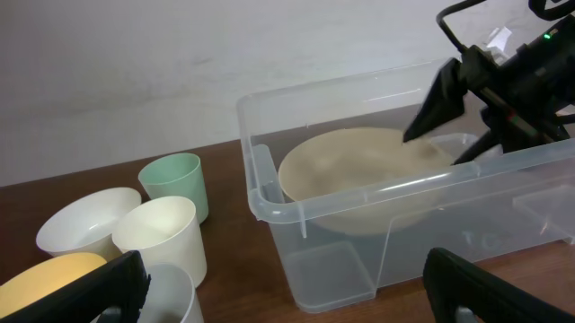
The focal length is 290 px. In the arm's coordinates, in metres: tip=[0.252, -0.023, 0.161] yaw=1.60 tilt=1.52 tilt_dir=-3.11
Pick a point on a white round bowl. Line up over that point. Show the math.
White round bowl: pixel (76, 230)
Where the gripper would land: below the picture
Gap right in the picture: about -0.314 m
Gap up in the picture: about 0.235 m
Picture right, in the arm's axes = (cos(yaw), sin(yaw)) = (cos(1.60), sin(1.60)) = (-0.029, 1.000)
Picture up, in the arm's axes = (-sin(yaw), cos(yaw)) = (-1.000, -0.029)
Move = gap right * picture right + gap up * picture up = -0.314 * (-0.029, 1.000) + 0.235 * (-1.000, -0.029) = (-0.226, -0.321) m
Goal = tip + move = (0.252, -0.023) + (-0.226, -0.321) = (0.026, -0.344) m
Length of the move = sqrt((-0.226)^2 + (-0.321)^2) = 0.393 m
Lined up before the move (within 0.02 m)? 0.393 >= 0.02, so no
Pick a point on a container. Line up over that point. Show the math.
Container: pixel (496, 213)
Where the gripper would land: below the picture
Gap right in the picture: about 0.168 m
Gap up in the picture: about 0.129 m
Picture right, in the arm's axes = (cos(yaw), sin(yaw)) = (cos(1.60), sin(1.60)) = (-0.029, 1.000)
Picture up, in the arm's axes = (-sin(yaw), cos(yaw)) = (-1.000, -0.029)
Move = gap right * picture right + gap up * picture up = 0.168 * (-0.029, 1.000) + 0.129 * (-1.000, -0.029) = (-0.134, 0.164) m
Goal = tip + move = (0.252, -0.023) + (-0.134, 0.164) = (0.118, 0.141) m
Length of the move = sqrt((-0.134)^2 + 0.164^2) = 0.212 m
Lined up before the move (within 0.02 m)? 0.212 >= 0.02, so no
